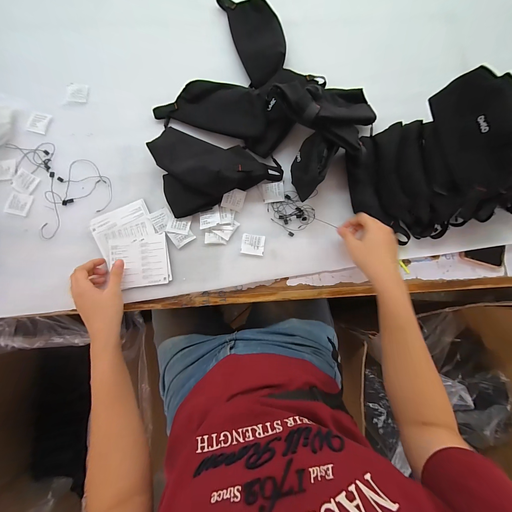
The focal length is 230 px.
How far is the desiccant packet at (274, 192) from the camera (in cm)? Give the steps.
Endpoints: (262, 193), (284, 191)
Real span ≈ 4.3 cm
Apparent span = √((284 - 262)² + (193 - 191)²) = 22 px
Distance = focal length × real span / apparent span = 230 × 4.3 / 22 = 45.0 cm
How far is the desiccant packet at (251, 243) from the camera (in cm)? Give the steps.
Endpoints: (241, 243), (264, 246)
Real span ≈ 4.3 cm
Apparent span = √((264 - 241)² + (246 - 243)²) = 23 px
Distance = focal length × real span / apparent span = 230 × 4.3 / 23 = 43.0 cm
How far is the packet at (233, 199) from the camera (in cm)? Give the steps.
Endpoints: (222, 196), (244, 202)
Real span ≈ 4.2 cm
Apparent span = √((244 - 222)² + (202 - 196)²) = 23 px
Distance = focal length × real span / apparent span = 230 × 4.2 / 23 = 42.0 cm
